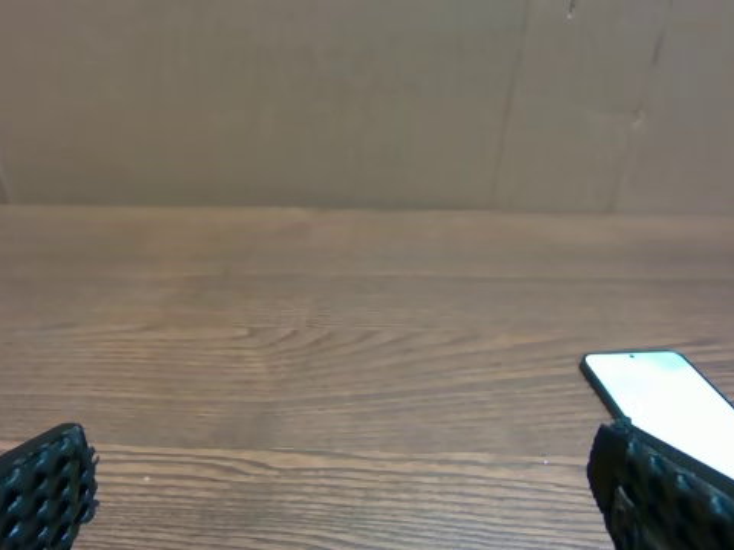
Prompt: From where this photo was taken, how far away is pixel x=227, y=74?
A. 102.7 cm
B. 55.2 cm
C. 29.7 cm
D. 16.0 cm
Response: B. 55.2 cm

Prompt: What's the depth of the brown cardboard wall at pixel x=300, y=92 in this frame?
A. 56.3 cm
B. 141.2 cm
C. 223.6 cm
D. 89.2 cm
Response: A. 56.3 cm

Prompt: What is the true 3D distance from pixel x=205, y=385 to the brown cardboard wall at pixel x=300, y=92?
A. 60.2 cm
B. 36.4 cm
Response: B. 36.4 cm

